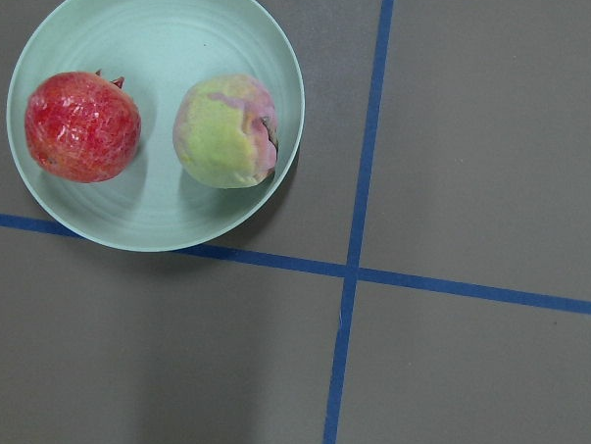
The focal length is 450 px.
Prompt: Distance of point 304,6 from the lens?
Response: 15.4 inches

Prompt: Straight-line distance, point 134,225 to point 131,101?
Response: 3.7 inches

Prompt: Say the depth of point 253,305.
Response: 14.1 inches

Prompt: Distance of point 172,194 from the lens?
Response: 14.3 inches

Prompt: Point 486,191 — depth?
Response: 14.7 inches

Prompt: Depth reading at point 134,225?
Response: 13.9 inches

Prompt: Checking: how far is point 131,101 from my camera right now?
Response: 12.8 inches

